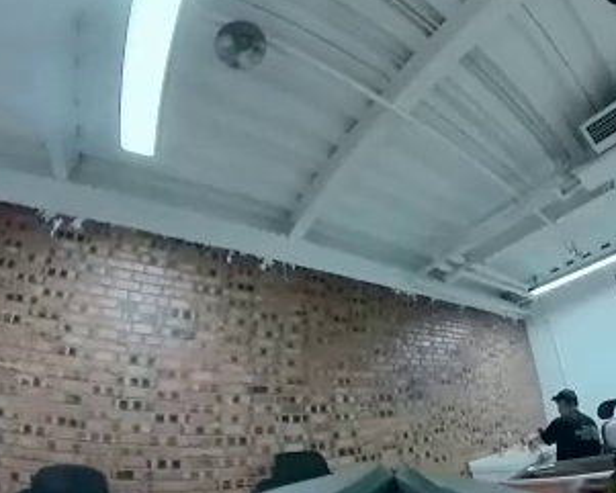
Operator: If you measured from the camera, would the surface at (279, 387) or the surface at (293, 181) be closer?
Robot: That would be the surface at (279, 387).
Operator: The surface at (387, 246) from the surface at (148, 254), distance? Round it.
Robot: Just about 2.7 metres.
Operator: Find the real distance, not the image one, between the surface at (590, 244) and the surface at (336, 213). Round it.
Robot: Estimated: 3.8 metres.
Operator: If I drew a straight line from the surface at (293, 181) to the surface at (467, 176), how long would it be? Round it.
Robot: Straight line: 1.8 metres.
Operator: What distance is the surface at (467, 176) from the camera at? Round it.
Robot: Estimated at 3.0 metres.
